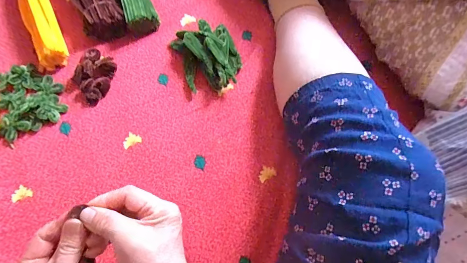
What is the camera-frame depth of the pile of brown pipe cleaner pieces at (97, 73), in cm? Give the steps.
Edges: (112, 57), (86, 102)
Real span across the view ≈ 8.2 cm
Span in pixels = √((112 − 86)² + (102 − 57)²) = 52 px
Focal length ≈ 310 px
Distance = focal length × real span ÷ span in pixels = 310 × 8.2 ÷ 52 = 48.9 cm
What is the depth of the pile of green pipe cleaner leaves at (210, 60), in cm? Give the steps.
Edges: (198, 20), (229, 86)
Real span across the view ≈ 11.7 cm
Span in pixels = √((229 − 198)² + (86 − 20)²) = 73 px
Distance = focal length × real span ÷ span in pixels = 310 × 11.7 ÷ 73 = 49.7 cm
